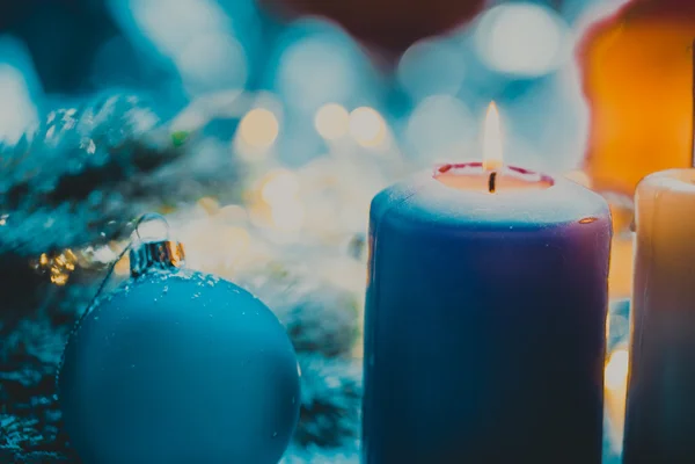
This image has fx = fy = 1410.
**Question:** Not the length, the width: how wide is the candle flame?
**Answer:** 5 mm

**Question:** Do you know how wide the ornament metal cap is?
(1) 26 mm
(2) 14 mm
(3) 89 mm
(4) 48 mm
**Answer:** (2) 14 mm

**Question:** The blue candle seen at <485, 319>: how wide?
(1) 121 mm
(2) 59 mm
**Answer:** (2) 59 mm

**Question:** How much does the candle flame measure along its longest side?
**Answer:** 18 mm

